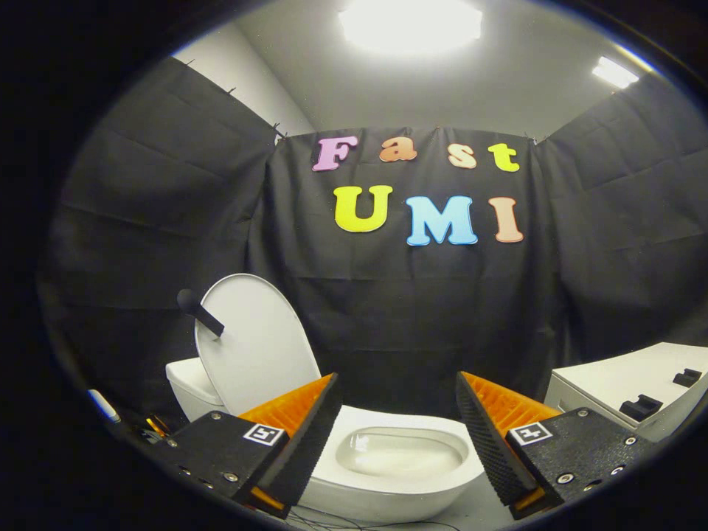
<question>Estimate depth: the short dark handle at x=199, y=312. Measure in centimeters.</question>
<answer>32.8 cm</answer>
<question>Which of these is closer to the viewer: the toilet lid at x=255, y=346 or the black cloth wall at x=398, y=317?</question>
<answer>The toilet lid</answer>
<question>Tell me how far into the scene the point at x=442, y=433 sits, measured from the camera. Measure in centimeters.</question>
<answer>40.2 cm</answer>
